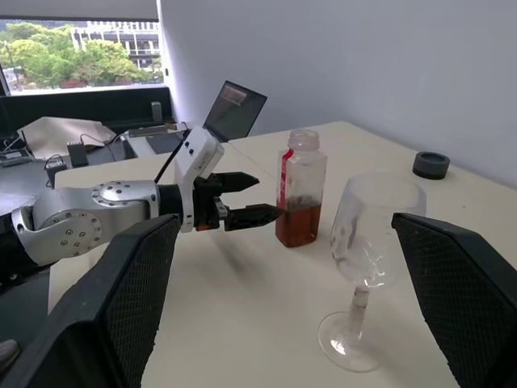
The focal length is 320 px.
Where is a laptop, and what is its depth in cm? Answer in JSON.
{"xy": [237, 105], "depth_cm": 98.0}
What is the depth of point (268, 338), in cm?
31.6
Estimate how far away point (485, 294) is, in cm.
6.3
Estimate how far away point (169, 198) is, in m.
0.32
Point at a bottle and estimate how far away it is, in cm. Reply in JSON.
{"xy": [302, 165], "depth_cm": 37.2}
